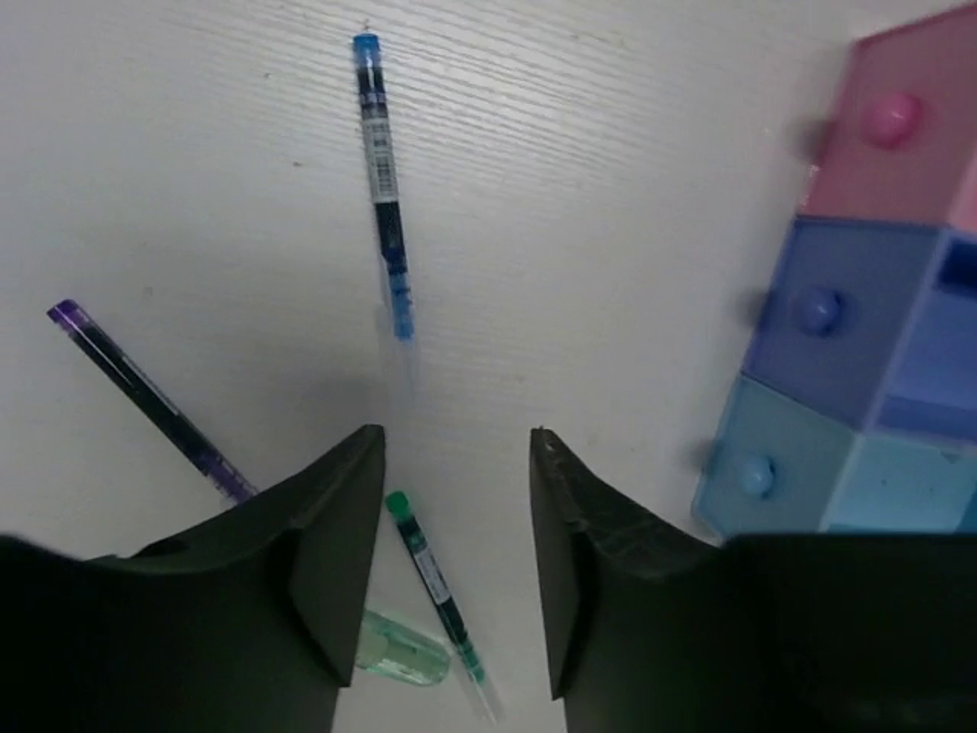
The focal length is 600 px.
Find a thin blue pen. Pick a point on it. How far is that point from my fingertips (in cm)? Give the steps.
Where the fingertips would meet: at (455, 439), depth ≈ 14.9 cm
Thin blue pen: at (377, 144), depth ≈ 22.5 cm
Forward = object depth - fingertip depth = 22.5 - 14.9 = 7.6 cm
Right of the fingertips ≈ -3.2 cm
Down from the fingertips ≈ -10.2 cm
Distance = √(forward² + right² + down²) = √(7.6² + (-3.2)² + (-10.2)²) = 13.1 cm
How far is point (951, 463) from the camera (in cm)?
31.7
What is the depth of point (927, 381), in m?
0.299
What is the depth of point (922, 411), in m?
0.288
